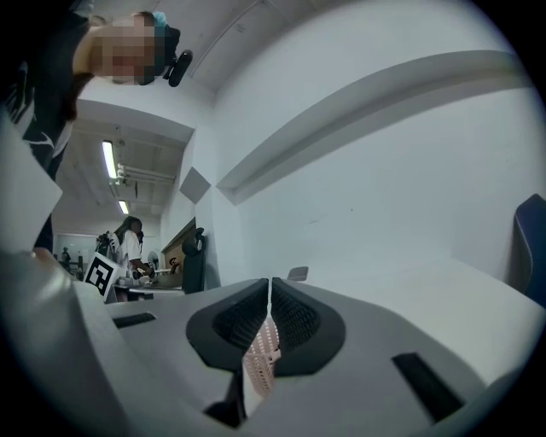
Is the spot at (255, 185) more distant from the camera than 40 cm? Yep.
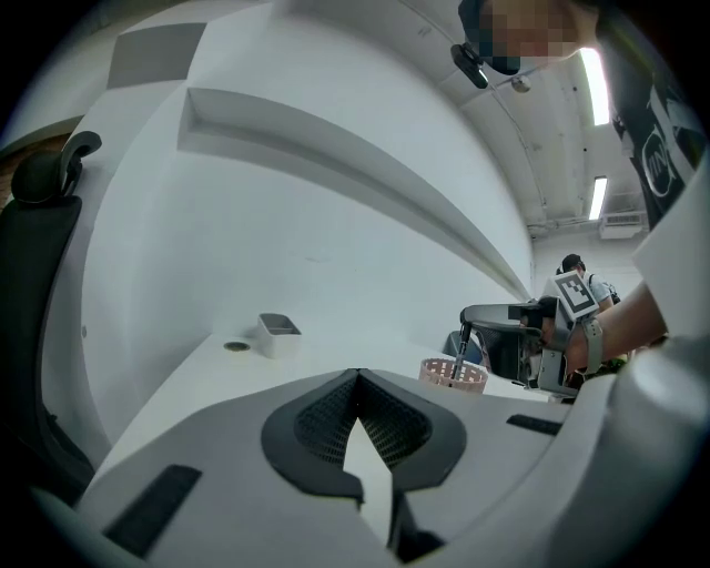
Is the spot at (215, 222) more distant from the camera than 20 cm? Yep.
